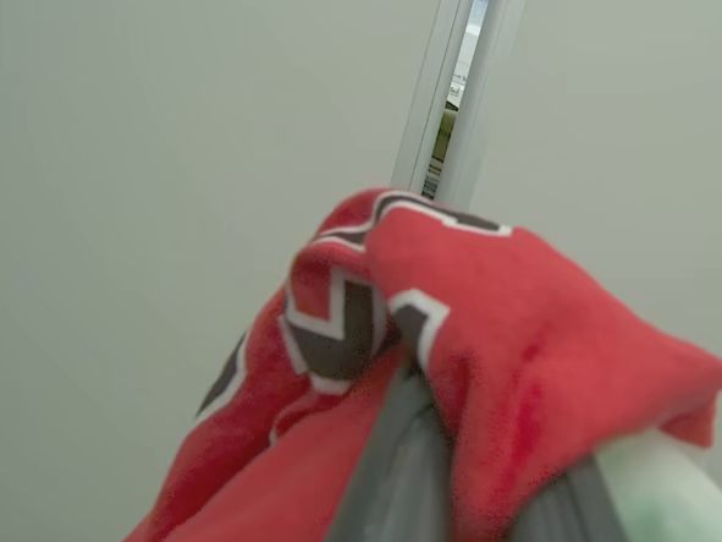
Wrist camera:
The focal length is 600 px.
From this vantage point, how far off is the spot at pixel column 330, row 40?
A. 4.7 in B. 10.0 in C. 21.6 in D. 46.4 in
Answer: C.
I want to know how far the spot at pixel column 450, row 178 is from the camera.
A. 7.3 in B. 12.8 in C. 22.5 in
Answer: C.
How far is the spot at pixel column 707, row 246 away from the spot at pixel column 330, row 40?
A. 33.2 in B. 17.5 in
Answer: B.
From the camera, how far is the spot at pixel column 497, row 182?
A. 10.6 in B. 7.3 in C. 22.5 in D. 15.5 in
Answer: C.
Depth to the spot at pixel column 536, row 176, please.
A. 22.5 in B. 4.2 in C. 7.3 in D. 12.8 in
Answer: A.
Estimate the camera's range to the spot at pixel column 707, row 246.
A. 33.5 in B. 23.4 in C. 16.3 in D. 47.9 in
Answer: B.
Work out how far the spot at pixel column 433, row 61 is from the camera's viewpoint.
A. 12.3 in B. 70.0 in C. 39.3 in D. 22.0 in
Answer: D.
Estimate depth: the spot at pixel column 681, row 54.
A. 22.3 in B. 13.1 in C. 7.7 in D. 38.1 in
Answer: A.
